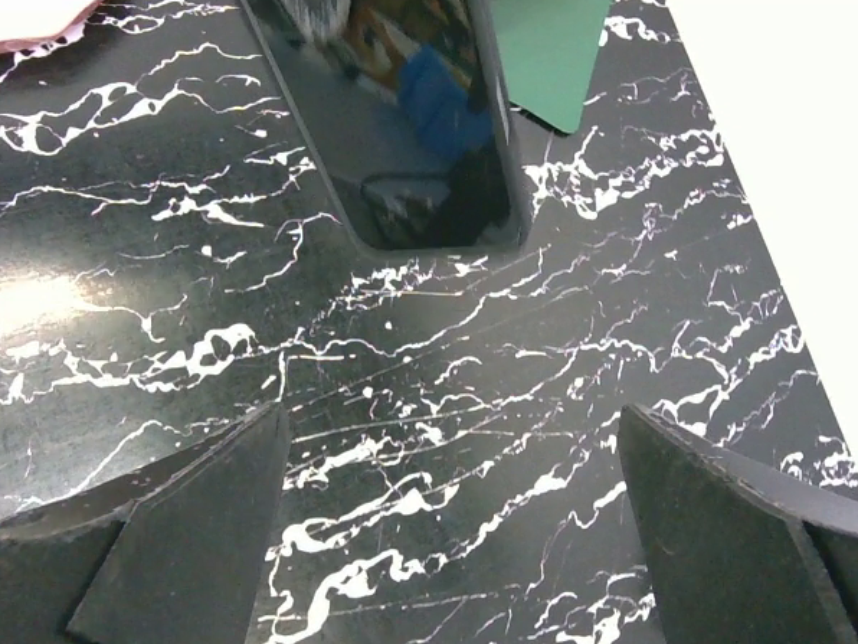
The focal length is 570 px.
- Does the phone located at <398, 98> appear on the right-hand side relative to the gripper? Yes or no?
- No.
- How far ahead along the tool axis is the phone located at <398, 98> from the TCP?
- About 90 mm.
